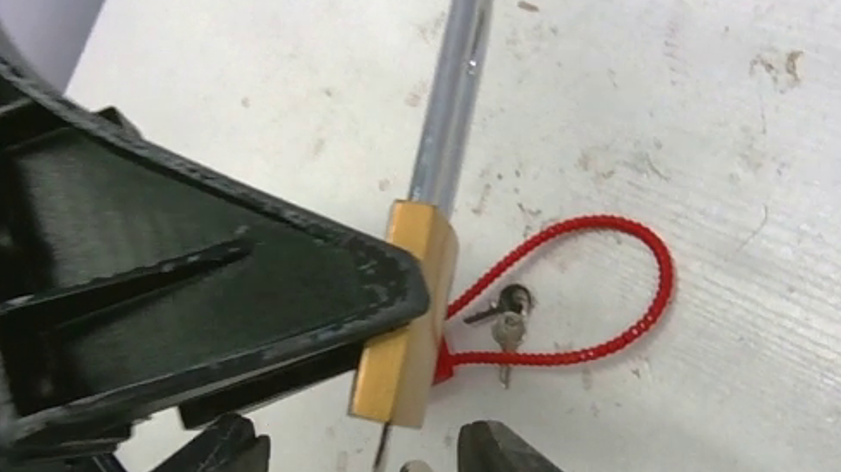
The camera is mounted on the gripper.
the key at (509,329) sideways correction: right 63 mm
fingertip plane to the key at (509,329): 134 mm
